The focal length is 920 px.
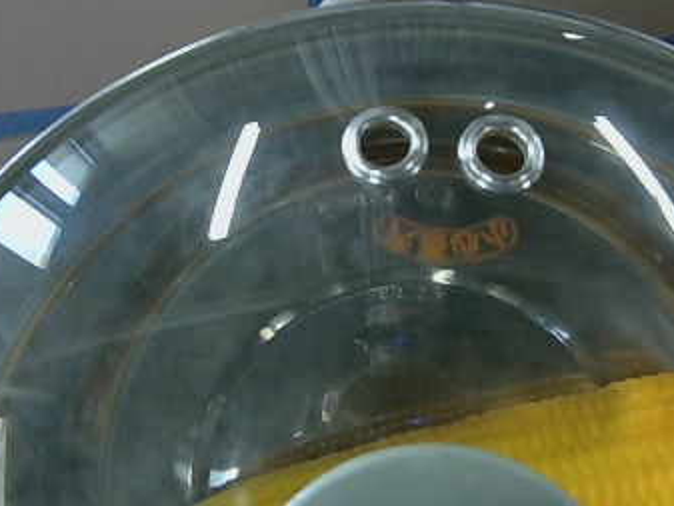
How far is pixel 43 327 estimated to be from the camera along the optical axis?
8.83 inches

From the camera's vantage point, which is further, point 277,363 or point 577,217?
point 277,363

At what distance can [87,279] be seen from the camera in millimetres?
230

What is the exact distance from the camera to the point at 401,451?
0.536 ft

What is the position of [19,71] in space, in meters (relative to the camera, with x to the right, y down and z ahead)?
(-0.113, -0.065, 0.332)

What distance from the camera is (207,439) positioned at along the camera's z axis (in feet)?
0.92

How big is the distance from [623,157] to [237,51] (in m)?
0.10

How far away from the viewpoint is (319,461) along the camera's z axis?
26.7 centimetres

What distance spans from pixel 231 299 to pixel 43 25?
0.440 feet

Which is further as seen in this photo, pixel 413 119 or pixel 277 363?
pixel 277 363

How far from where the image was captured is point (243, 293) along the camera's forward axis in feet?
0.90

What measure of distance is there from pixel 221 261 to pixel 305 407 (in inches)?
2.28

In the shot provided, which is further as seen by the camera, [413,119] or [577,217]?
[577,217]

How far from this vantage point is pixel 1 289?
211 mm

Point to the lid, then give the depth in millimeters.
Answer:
(117, 357), 251 millimeters

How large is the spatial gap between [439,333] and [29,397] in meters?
0.12

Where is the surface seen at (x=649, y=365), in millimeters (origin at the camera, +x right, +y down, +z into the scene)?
(94, 34, 276)

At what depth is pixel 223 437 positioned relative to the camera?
0.28 metres
